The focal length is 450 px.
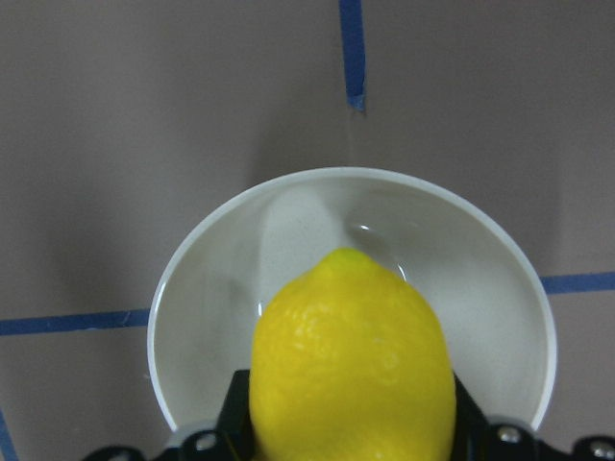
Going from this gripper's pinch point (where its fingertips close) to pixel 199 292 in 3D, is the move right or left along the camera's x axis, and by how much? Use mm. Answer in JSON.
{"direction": "left", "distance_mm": 59}

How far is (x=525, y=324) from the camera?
168mm

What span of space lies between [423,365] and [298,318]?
3.4cm

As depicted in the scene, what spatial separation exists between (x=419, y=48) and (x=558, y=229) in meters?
0.109

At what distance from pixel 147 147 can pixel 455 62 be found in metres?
0.152

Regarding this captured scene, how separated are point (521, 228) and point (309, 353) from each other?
0.151m

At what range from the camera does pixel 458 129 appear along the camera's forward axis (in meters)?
0.209

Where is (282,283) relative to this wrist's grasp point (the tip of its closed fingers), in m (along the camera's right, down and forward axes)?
(-0.025, -0.030, 0.070)

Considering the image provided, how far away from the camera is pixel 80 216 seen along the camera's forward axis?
0.237 meters

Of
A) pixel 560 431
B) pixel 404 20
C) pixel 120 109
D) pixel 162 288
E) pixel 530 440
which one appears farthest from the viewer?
pixel 560 431

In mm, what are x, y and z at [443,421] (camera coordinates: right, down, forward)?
(36, 51, 119)

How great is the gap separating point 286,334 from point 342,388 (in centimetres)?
2.1

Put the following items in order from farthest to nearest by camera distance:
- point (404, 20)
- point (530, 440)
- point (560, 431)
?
point (560, 431), point (404, 20), point (530, 440)

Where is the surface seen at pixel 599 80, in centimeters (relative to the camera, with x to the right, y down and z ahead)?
(12.9, -6.7, 19.8)

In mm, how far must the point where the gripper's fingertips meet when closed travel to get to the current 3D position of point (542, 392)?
73

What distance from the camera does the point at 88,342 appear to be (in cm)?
25.8

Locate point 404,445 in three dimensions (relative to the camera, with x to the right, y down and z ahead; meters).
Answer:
(0.023, 0.053, 0.110)

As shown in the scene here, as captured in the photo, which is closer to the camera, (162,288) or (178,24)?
(162,288)

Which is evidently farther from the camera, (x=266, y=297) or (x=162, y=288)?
(x=266, y=297)

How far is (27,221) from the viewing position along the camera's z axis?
241mm

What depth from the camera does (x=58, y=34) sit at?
0.213m

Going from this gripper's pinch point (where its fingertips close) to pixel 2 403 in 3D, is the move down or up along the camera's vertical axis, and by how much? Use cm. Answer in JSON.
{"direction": "down", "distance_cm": 5.1}

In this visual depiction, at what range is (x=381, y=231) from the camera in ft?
0.737

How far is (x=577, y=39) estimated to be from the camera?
0.194m

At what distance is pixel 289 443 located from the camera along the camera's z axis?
0.111 meters

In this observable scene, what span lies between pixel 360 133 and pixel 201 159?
0.262 feet

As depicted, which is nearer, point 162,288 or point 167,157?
point 162,288
